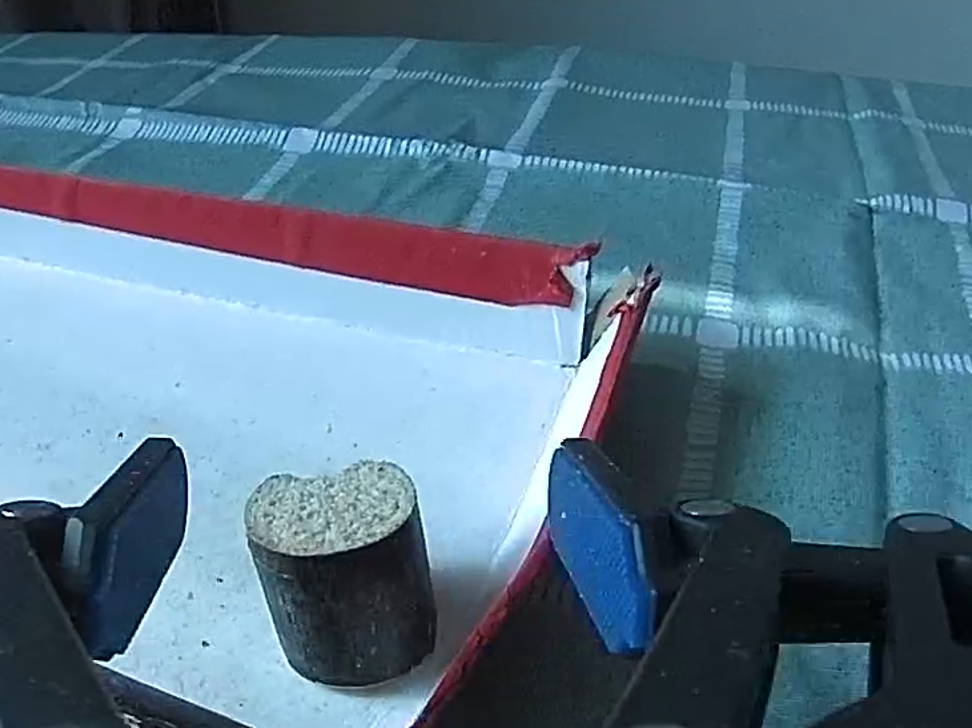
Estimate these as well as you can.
Question: Does the dark cylindrical chunk measure less than 0.6 inches from side to side? Reply YES or NO.
Answer: NO.

Question: I want to know how far the dark cylindrical chunk is from the camera. No need to be exact. Spell it out.
Answer: Seven inches.

